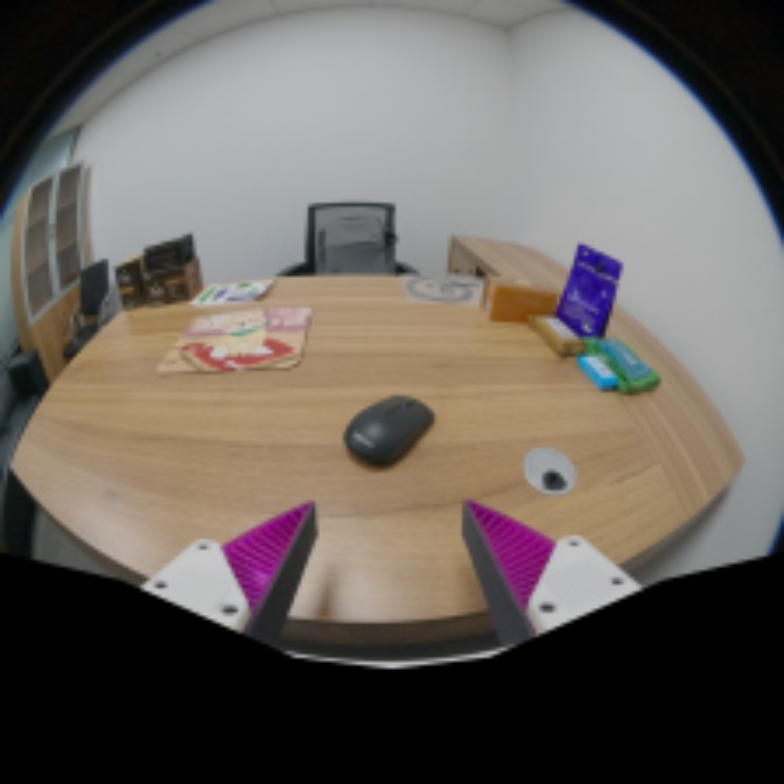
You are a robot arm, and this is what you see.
<question>3 centimetres of clearance, enough for the computer mouse? (Y/N)</question>
<answer>N</answer>
<question>Give the depth of the computer mouse relative to the camera.</question>
<answer>about 29.4 centimetres</answer>
